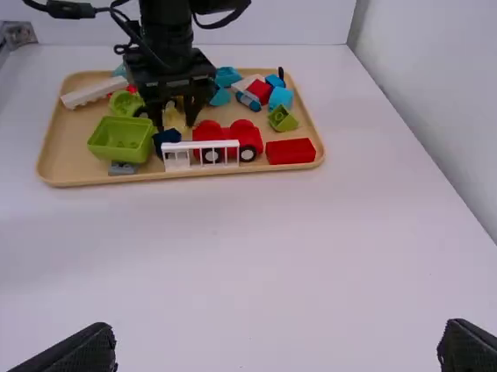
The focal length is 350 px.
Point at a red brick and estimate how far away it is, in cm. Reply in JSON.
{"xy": [291, 152], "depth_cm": 47.4}
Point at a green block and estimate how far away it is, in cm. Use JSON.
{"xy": [121, 137], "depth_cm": 44.8}
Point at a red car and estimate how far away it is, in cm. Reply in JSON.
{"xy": [246, 139], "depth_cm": 46.6}
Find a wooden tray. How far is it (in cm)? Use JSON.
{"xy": [102, 183], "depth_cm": 43.0}
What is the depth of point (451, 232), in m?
0.44
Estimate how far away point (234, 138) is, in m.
0.47
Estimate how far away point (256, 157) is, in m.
0.49
